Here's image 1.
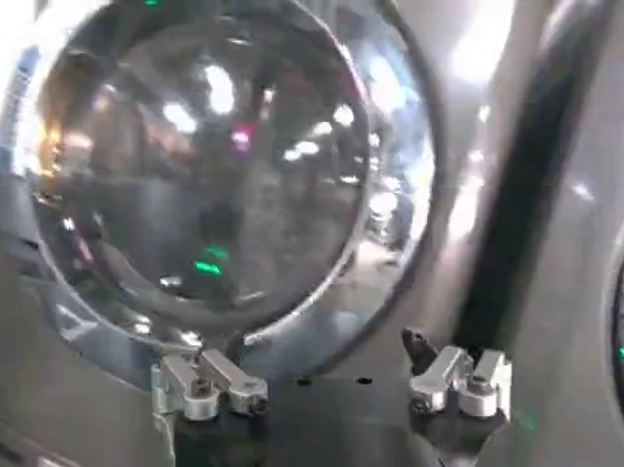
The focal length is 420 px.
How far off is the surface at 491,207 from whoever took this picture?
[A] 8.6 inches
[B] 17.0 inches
[B]
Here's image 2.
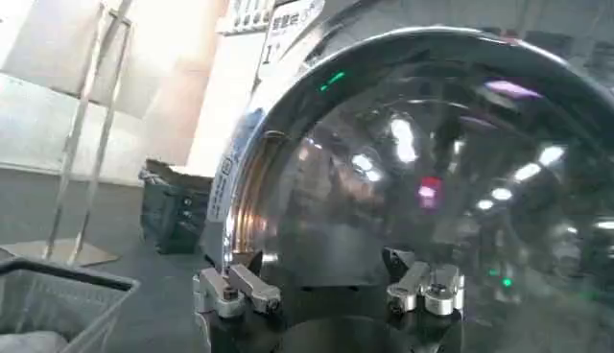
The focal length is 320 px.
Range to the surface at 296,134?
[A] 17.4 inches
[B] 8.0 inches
[A]
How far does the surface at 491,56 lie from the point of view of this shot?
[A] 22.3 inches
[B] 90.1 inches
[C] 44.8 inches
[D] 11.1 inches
[D]
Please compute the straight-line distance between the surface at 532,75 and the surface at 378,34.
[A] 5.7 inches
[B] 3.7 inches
[A]
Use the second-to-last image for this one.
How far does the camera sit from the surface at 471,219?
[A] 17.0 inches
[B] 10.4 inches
[A]
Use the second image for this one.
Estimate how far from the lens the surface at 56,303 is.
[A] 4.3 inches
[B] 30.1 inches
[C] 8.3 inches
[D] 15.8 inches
[B]
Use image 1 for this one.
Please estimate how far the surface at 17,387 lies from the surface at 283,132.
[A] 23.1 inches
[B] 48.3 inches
[A]
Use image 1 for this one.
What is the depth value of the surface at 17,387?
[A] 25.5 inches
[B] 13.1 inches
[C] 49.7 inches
[A]
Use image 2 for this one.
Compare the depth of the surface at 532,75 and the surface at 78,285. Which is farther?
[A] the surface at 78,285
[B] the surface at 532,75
[A]
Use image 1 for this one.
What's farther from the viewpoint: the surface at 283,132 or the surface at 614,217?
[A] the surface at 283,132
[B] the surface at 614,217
[A]
